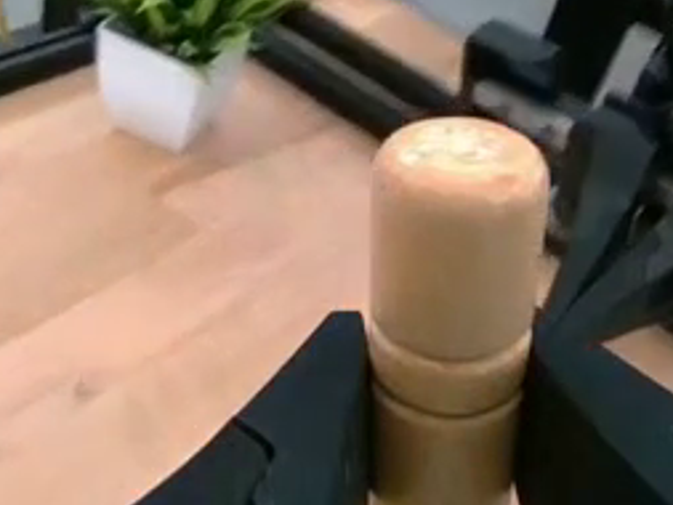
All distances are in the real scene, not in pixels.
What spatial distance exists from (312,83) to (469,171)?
524mm

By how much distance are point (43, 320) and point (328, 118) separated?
247 millimetres

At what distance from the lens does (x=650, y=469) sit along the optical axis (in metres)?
0.07

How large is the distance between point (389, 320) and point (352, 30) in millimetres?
574

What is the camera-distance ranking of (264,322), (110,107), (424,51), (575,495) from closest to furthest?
(575,495) < (264,322) < (110,107) < (424,51)

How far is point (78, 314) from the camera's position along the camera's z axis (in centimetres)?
41.4

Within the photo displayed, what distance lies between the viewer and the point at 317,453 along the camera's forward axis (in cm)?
7.1

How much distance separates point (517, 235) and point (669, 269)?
0.19 metres

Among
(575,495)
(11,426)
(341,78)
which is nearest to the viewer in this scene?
(575,495)

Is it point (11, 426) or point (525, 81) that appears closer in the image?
point (525, 81)

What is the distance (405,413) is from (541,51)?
24.0cm

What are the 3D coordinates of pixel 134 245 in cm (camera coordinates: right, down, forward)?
(-10.6, -0.4, 45.4)

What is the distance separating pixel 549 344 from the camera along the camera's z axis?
3.65 inches

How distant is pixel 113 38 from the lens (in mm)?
471

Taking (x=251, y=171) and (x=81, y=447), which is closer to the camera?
(x=81, y=447)

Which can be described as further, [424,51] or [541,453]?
[424,51]

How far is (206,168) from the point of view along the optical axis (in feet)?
1.68

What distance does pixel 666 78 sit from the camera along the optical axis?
0.28 meters

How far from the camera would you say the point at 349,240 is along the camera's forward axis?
0.49m

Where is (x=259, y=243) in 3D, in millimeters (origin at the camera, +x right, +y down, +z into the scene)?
(-42, -6, 477)

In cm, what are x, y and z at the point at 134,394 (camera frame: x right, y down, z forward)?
(-9.0, 6.3, 38.9)

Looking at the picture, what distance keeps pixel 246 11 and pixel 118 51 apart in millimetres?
76

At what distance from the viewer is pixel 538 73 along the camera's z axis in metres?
0.30
